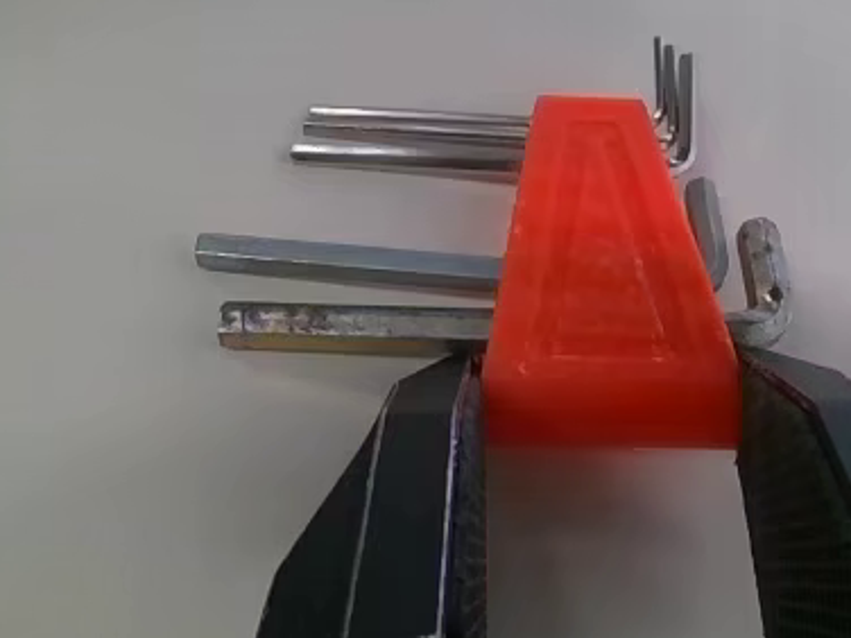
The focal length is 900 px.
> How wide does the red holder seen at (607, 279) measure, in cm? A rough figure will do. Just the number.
2
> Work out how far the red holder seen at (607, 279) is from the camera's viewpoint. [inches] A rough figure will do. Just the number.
4
